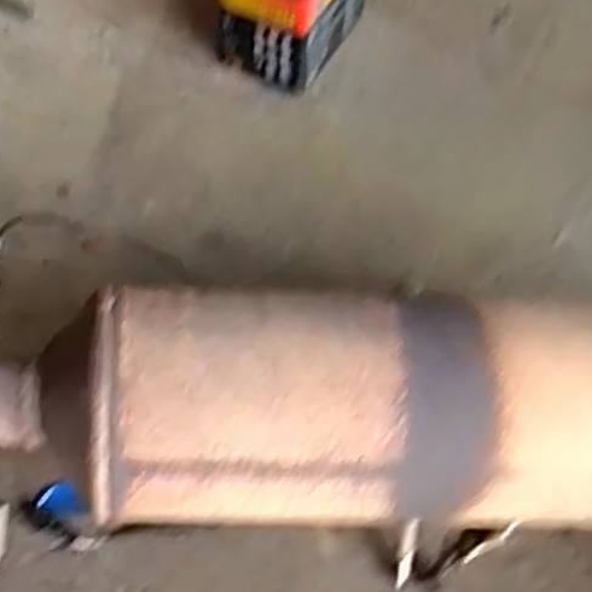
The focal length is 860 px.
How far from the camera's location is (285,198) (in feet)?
2.46

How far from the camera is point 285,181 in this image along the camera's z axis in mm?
761

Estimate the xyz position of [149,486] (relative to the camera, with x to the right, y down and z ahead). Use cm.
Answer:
(-8.5, 11.1, 48.5)

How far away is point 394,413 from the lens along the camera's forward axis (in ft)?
1.64

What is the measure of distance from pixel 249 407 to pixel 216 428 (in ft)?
0.07

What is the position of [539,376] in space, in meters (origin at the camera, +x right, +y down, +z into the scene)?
(0.137, 0.048, 0.513)

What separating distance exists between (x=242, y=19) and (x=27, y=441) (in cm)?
46.3

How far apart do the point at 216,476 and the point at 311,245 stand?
0.979ft

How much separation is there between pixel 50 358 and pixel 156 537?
17.4cm

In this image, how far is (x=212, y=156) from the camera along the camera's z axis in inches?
30.56

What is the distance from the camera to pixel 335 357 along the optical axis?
0.50 m

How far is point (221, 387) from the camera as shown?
1.574 ft

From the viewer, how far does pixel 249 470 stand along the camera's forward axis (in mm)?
487

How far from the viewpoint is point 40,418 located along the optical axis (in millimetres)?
513

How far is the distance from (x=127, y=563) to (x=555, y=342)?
32.4cm

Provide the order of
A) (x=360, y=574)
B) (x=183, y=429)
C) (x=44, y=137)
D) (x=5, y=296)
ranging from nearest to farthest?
(x=183, y=429) < (x=360, y=574) < (x=5, y=296) < (x=44, y=137)

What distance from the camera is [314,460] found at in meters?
0.49

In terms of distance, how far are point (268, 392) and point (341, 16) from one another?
46.4 centimetres

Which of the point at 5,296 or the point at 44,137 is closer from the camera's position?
the point at 5,296

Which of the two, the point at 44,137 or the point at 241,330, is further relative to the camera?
the point at 44,137

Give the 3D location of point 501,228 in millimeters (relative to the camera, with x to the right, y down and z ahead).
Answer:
(171, -54, 771)

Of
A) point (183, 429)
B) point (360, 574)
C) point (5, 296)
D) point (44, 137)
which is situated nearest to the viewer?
point (183, 429)
